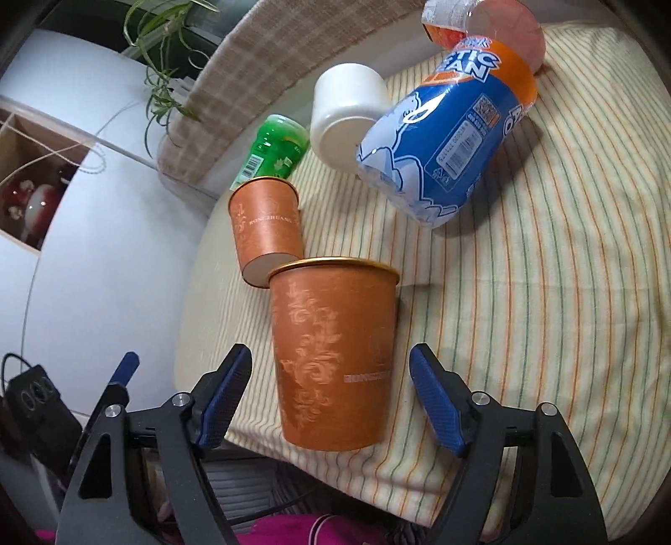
What's the camera depth reading for the spot at <144, 128> in centimeters? Leave out the unit. 46.0
Camera-to-orange patterned cup at <333, 356> range in centimeters? Leave out the unit. 10.4
I'm checking: the spot at <368, 229> further than 8 cm from the camera? (Y/N) Y
How far is it from the spot at <349, 490> over to the orange patterned cup at <333, 356> in centimeters? Leave out the unit. 9.9
Checking: how far is the spot at <188, 100> from my camera right now in centimeters? Leave out the unit. 31.6
What's the 3D distance the spot at <457, 392> to the spot at <188, 100> in centimeters? Leave out the unit. 51.2
what depth is the spot at <477, 303> at
Report lengths in centimeters. Leave out the unit. 11.6
